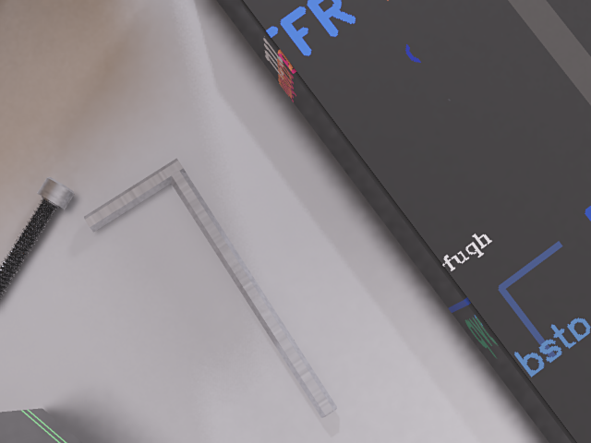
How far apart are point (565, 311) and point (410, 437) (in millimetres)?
62

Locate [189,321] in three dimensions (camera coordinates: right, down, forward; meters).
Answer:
(-0.031, 0.029, 0.352)

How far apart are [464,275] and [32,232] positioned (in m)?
0.125

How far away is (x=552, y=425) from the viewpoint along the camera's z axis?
0.323 m

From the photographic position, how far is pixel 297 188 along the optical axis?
0.357 metres

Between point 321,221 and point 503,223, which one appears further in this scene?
point 321,221

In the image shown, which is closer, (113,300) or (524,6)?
(524,6)

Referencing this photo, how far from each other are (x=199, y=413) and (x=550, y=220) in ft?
0.375

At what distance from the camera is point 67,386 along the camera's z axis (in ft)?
1.147

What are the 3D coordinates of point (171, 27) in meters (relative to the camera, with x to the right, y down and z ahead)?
(-0.038, -0.059, 0.364)

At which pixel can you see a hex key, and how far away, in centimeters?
(229, 262), 35.0 centimeters

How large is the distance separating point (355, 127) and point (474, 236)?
0.043 metres

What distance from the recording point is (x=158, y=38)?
364 millimetres

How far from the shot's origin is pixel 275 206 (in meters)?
0.357

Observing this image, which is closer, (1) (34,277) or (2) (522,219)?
(2) (522,219)

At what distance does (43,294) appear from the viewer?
13.91 inches

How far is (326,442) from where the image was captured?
347 mm

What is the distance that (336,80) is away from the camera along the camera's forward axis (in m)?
0.326
